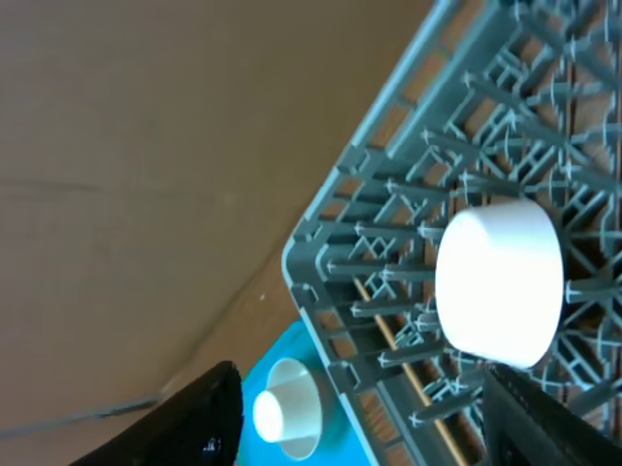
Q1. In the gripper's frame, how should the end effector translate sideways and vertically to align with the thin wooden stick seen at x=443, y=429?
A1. right by 7.6 centimeters; down by 25.6 centimeters

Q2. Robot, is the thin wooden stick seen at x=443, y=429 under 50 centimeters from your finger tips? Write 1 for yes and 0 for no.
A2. 1

